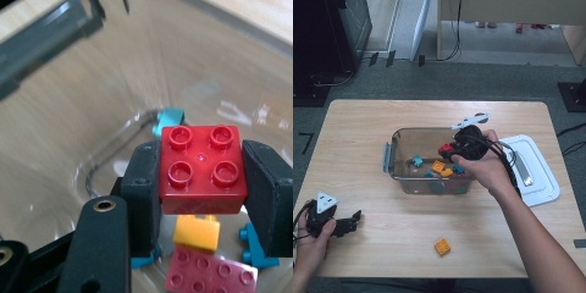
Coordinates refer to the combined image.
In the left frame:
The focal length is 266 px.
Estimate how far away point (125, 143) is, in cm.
26.8
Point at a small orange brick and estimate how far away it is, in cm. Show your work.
Pixel: (197, 233)
Edges: (174, 226), (219, 235)
Size in the image = √((219 − 174)² + (235 − 226)²) = 46 px
Physical size ≈ 3.2 cm
Depth = focal length × physical size ÷ size in the image = 266 × 3.2 ÷ 46 = 18.5 cm
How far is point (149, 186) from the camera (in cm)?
7.0
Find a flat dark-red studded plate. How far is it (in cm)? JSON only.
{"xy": [211, 276], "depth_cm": 19.2}
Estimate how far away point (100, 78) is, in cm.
22.5
